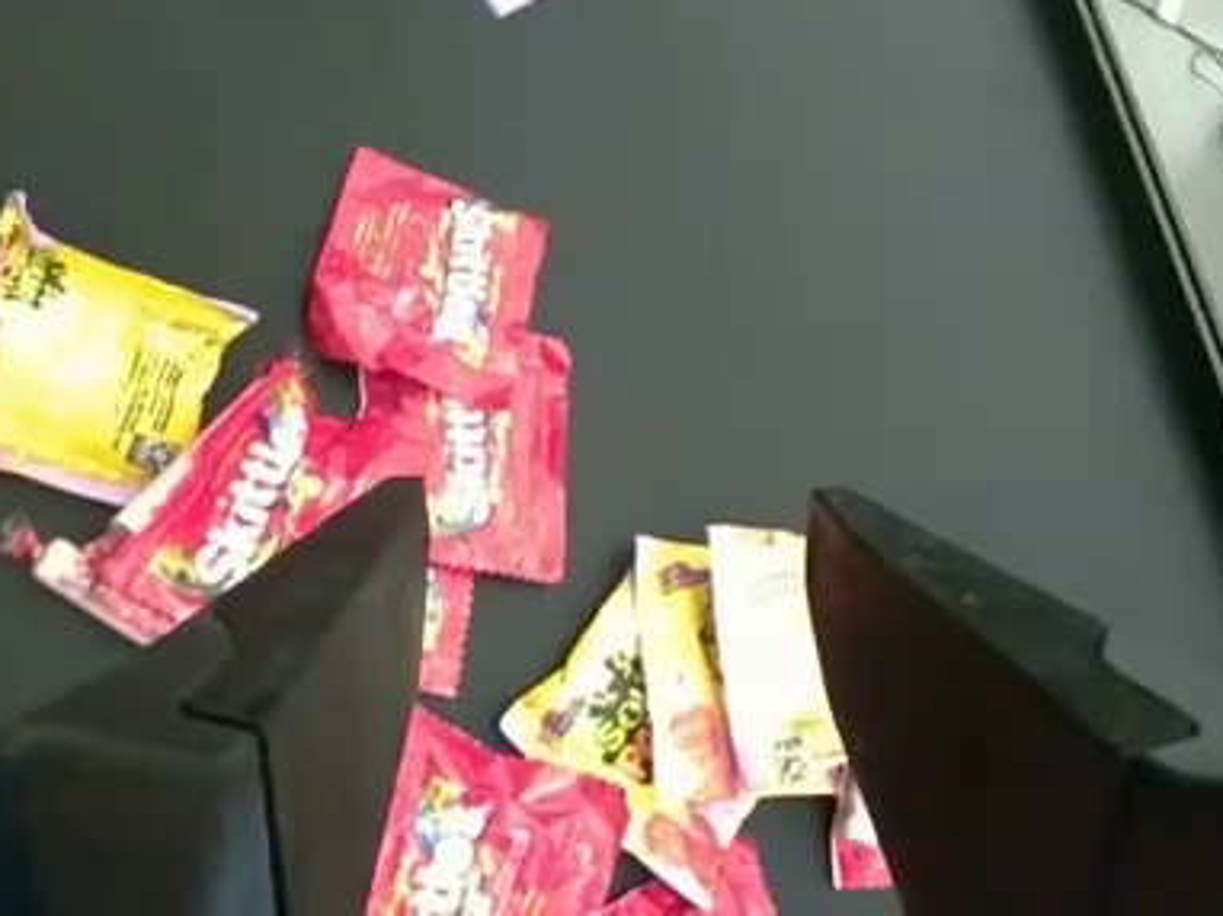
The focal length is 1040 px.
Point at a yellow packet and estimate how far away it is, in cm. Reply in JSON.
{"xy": [88, 344], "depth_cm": 28.6}
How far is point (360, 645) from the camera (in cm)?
7.8
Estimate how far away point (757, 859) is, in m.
0.323
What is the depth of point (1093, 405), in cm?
45.9
